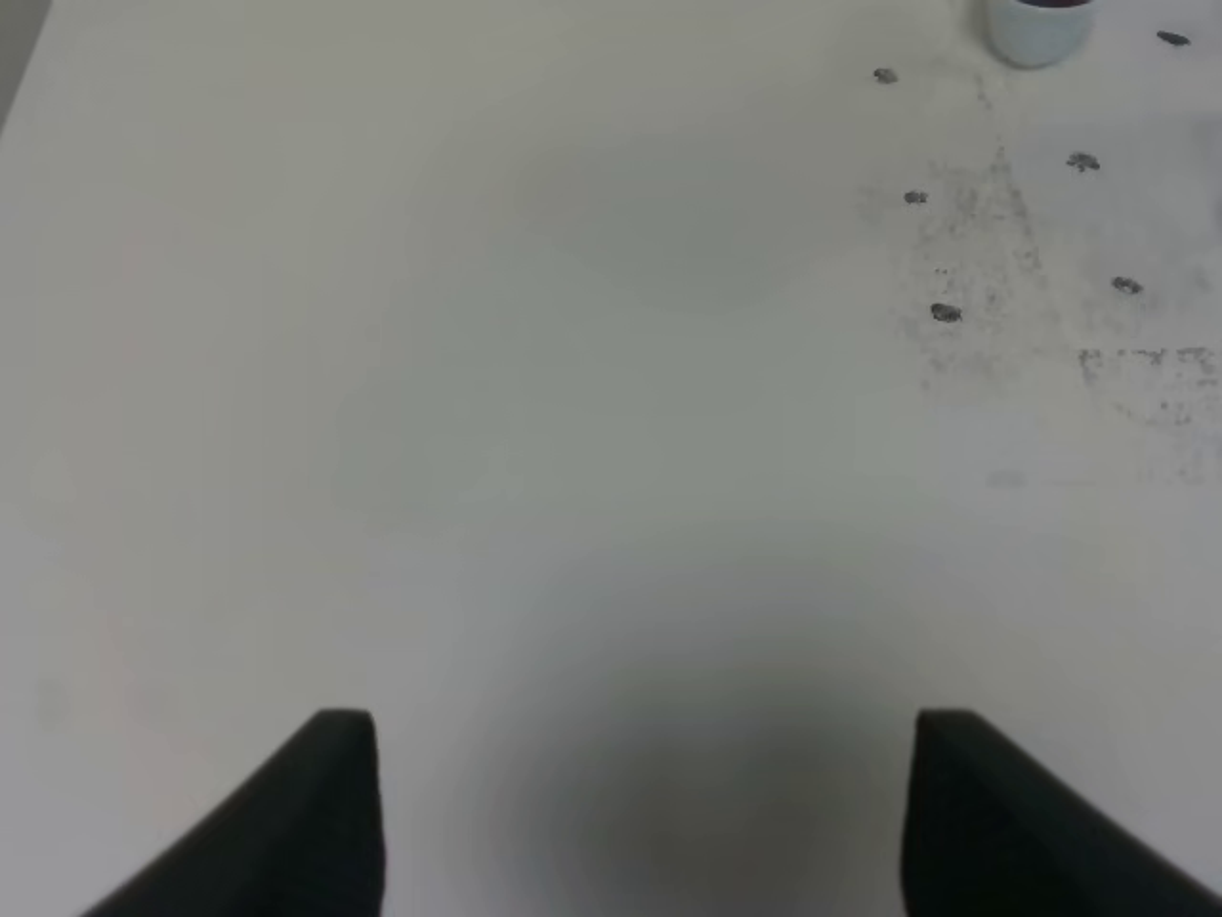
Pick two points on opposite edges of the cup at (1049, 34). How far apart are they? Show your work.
True size ≈ 4.1 cm
Edge pixels: (990, 34), (1085, 34)
Apparent size = 1085 − 990 = 95 px
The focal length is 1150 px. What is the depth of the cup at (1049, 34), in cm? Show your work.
Distance = focal length × true size ÷ apparent size = 1150 × 4.1 ÷ 95 = 49.6 cm
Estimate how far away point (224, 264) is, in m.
0.48
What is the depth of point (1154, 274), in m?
0.46
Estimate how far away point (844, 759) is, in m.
0.36
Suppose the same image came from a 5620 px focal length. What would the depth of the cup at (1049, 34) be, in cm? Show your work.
Distance = focal length × true size ÷ apparent size = 5620 × 4.1 ÷ 95 = 242.5 cm
